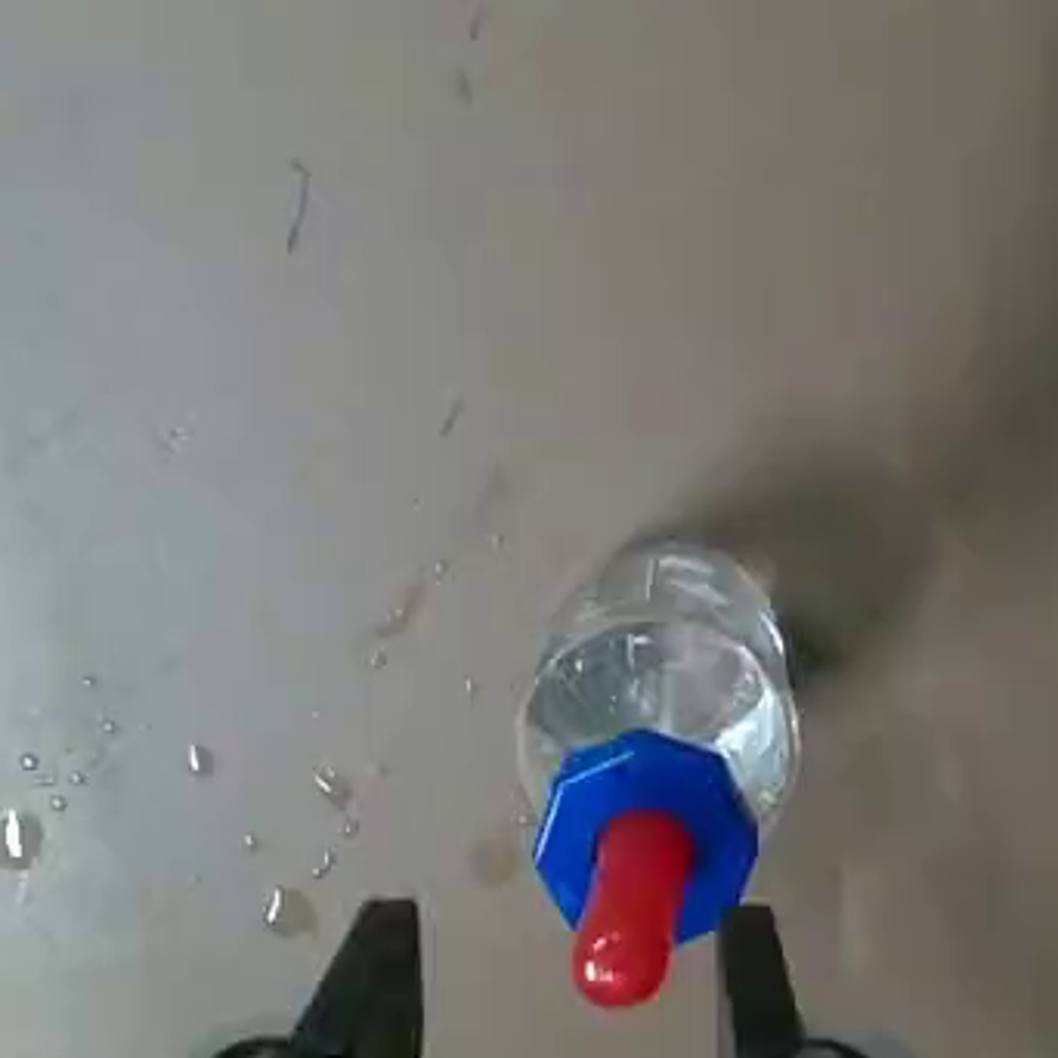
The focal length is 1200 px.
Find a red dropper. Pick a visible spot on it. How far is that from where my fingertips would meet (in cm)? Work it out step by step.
Where the fingertips would meet: at (572, 960), depth ≈ 15.6 cm
Red dropper: at (645, 861), depth ≈ 17.7 cm
Forward = object depth − fingertip depth = 17.7 − 15.6 = 2.1 cm
Right of the fingertips ≈ 1.0 cm
Down from the fingertips ≈ -0.7 cm
Total distance = √(forward² + right² + down²) = √(2.1² + 1.0² + (-0.7)²) = 2.4 cm
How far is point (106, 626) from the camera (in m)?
0.299
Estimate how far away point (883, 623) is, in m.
0.291
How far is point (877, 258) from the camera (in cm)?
27.1
